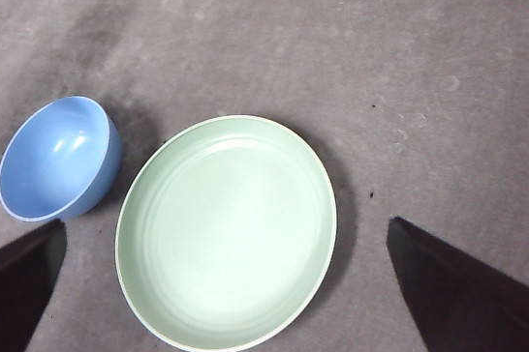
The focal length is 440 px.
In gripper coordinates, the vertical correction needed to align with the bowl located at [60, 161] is 5.5 inches down.
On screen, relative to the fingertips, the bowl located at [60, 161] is higher.
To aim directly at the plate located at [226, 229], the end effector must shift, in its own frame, down.
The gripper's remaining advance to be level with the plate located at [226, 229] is 8.7 inches.
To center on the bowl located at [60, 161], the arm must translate left.
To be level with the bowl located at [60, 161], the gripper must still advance 13.3 inches.
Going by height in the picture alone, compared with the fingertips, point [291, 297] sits lower.
